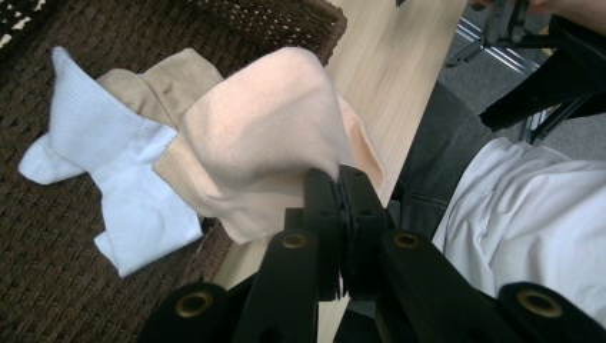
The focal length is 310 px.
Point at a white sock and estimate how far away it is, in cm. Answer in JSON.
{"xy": [107, 172], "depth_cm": 28.2}
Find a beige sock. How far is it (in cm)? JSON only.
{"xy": [169, 82], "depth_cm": 29.9}
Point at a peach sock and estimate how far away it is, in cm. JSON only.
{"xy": [257, 135], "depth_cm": 11.0}
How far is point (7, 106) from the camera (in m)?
0.279
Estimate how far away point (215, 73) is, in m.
0.302
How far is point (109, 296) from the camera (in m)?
0.281
